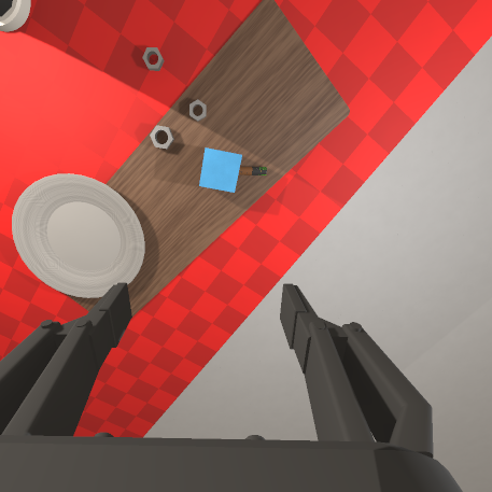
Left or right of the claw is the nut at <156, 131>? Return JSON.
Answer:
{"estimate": "left"}
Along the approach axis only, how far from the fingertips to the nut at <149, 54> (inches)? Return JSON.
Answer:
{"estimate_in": 13.8}
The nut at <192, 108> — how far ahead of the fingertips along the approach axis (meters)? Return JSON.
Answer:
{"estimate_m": 0.342}
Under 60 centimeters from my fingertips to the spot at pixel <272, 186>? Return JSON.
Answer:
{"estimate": true}
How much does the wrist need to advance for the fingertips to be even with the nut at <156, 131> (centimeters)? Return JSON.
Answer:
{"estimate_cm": 33.6}
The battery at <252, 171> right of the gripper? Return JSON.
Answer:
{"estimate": true}
